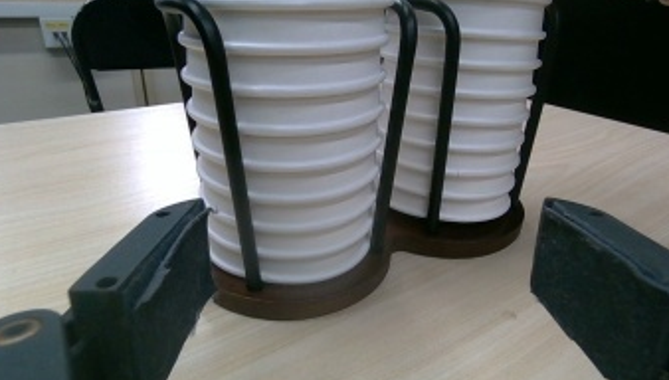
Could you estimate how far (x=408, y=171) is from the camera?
235 mm

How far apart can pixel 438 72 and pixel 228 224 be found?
0.401 feet

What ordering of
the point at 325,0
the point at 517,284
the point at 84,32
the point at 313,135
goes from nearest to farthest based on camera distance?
the point at 325,0 → the point at 313,135 → the point at 517,284 → the point at 84,32

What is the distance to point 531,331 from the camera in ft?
0.620

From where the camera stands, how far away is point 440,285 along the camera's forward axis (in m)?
0.216

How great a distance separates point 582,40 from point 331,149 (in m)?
0.774

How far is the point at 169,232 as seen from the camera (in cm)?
8.5

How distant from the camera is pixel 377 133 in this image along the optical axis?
192mm

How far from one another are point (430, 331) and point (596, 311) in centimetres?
11.7

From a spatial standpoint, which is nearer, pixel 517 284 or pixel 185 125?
pixel 517 284

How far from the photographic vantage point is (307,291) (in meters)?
0.193

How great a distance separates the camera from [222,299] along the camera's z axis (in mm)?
194

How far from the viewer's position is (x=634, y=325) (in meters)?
0.069

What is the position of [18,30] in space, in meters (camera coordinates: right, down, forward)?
(-0.904, -0.456, 1.214)

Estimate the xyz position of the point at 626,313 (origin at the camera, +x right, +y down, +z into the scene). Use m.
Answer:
(0.048, 0.020, 0.071)

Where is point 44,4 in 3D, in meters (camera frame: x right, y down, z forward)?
(-0.826, -0.527, 1.210)

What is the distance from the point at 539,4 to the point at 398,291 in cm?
15.3

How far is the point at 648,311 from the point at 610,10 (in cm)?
82.9

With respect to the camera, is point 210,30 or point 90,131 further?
point 90,131

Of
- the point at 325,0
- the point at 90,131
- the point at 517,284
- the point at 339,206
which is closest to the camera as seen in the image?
the point at 325,0

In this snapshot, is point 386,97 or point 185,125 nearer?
point 386,97

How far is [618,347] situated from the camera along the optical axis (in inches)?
2.87
